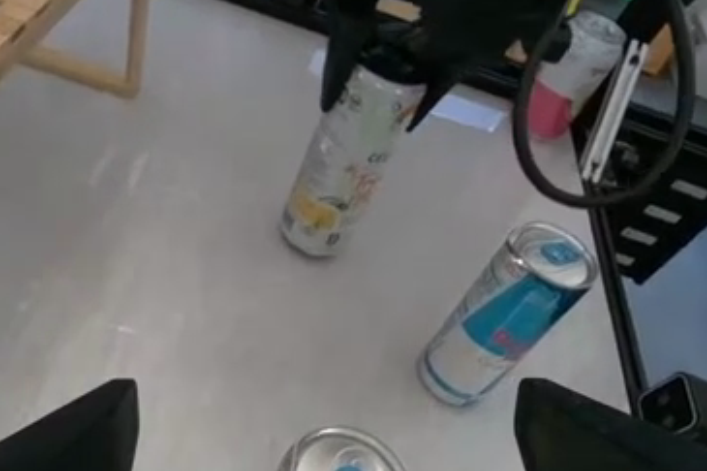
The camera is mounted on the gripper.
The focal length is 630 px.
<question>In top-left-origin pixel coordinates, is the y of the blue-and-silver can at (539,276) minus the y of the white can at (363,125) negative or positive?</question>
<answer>Positive</answer>
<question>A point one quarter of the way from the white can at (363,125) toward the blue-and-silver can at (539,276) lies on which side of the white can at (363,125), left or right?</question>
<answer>Right</answer>
